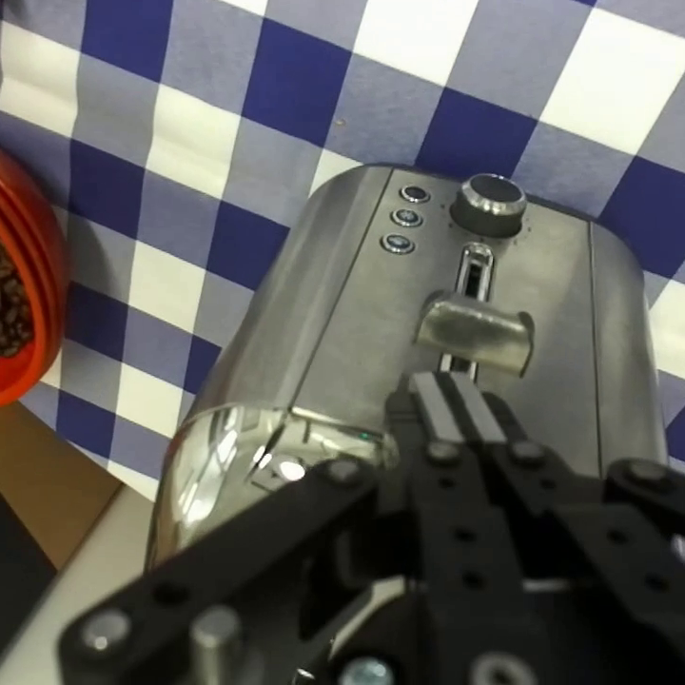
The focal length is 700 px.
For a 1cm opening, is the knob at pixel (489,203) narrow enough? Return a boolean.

false

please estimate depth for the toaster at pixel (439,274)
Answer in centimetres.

23.8cm

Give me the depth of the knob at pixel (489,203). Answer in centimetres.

25.4cm

